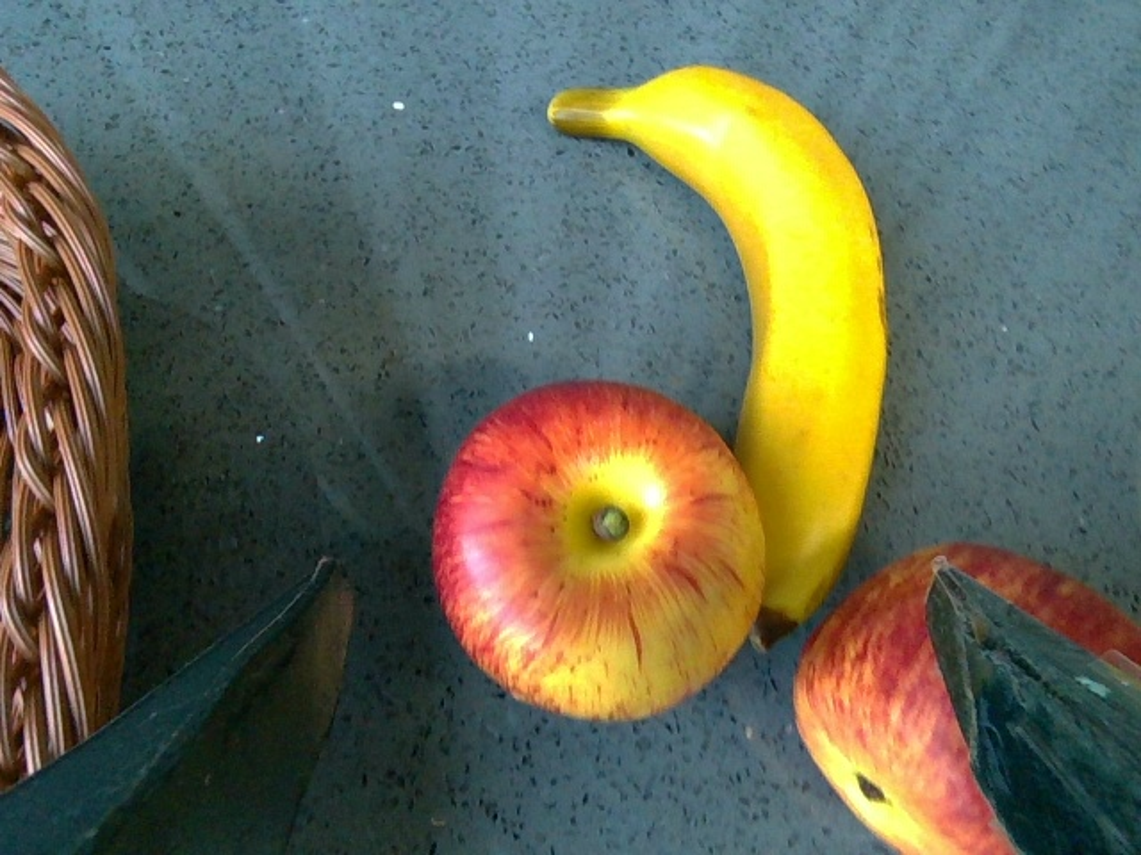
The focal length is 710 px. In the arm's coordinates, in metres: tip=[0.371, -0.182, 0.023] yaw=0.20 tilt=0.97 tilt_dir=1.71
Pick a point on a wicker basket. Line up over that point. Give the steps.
Wicker basket: pixel (65, 490)
Going straight down, the gripper lands at: (598, 628)
Error right in the image ≈ -0.095 m
Error up in the image ≈ 0.019 m
Image right, in the arm's axes = (cos(yaw), sin(yaw)) = (cos(0.20), sin(0.20)) = (0.980, 0.199)
Image up, in the arm's axes = (-sin(yaw), cos(yaw)) = (-0.199, 0.980)
Move = error right · image right + error up · image up = -0.095 · (0.980, 0.199) + 0.019 · (-0.199, 0.980) = (-0.097, 0.000) m
Goal = tip + move = (0.371, -0.182) + (-0.097, 0.000) = (0.274, -0.182) m
Distance to move = √((-0.097)² + 0.000²) = 0.097 m
Lined up already (within 0.02 m)? 0.097 ≥ 0.02, so no
